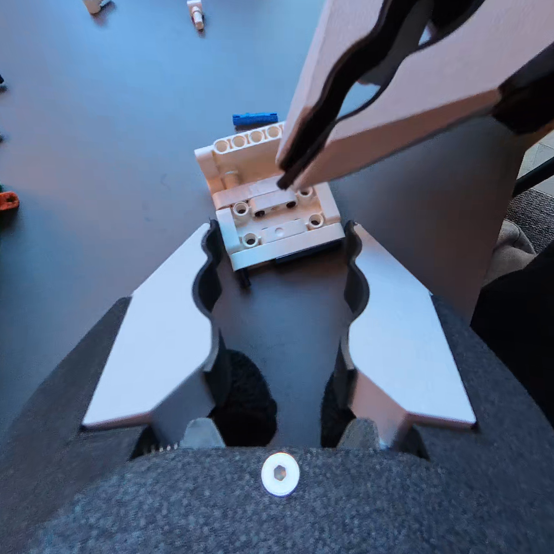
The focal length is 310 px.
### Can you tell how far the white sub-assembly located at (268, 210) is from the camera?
around 14.8cm

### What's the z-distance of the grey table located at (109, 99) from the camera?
around 16.6cm

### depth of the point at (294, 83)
around 16.7cm

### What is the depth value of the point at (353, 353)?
around 7.6cm

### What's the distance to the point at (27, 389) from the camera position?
around 14.0cm

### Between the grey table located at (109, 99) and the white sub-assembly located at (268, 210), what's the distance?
around 11.1cm

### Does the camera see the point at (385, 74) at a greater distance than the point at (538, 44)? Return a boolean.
true

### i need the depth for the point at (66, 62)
around 17.1cm

